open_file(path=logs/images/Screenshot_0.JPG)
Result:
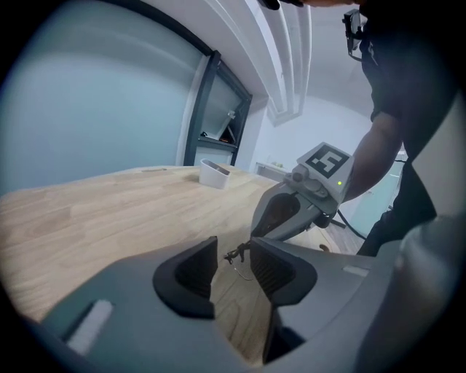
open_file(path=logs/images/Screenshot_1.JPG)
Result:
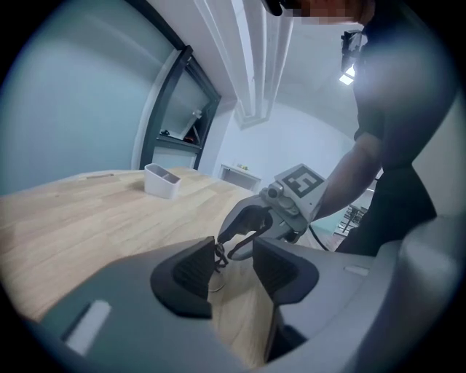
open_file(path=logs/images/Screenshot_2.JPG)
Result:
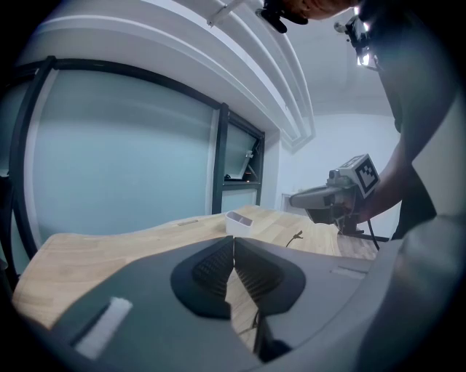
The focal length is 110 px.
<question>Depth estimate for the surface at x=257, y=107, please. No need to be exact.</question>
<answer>About 1.1 m.</answer>
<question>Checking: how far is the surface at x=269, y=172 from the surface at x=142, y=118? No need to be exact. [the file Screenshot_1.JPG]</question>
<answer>About 2.6 m.</answer>
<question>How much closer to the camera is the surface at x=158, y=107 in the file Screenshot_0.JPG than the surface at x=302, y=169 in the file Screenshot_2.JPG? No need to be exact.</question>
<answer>1.7 m.</answer>
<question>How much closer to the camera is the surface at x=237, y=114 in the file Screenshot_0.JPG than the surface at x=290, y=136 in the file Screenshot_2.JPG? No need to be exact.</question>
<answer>0.7 m.</answer>
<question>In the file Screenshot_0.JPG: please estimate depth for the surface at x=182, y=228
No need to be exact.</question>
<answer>About 0.2 m.</answer>
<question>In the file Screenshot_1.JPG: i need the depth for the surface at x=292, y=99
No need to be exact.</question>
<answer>About 2.2 m.</answer>
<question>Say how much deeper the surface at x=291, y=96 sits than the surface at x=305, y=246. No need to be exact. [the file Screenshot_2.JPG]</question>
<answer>About 0.7 m.</answer>
